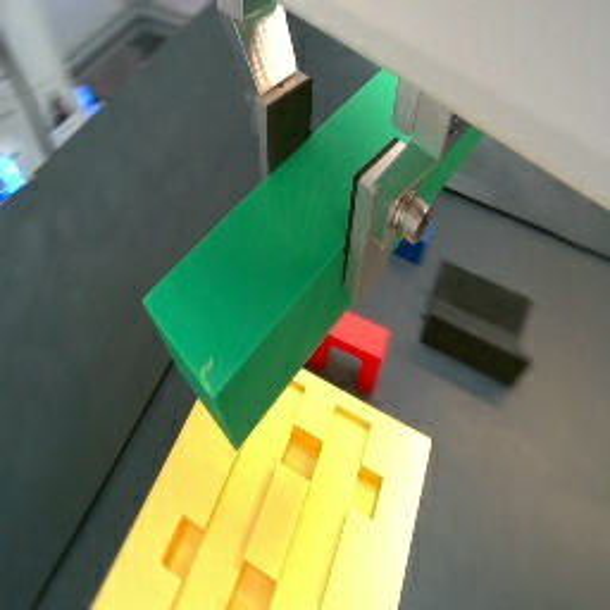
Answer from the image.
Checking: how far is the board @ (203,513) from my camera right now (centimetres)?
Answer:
33.7
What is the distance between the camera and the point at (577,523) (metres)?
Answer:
0.389
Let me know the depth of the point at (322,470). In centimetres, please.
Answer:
36.6
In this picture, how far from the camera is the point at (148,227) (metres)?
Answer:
0.449
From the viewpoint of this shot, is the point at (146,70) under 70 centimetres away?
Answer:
Yep
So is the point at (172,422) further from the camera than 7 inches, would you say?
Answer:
Yep
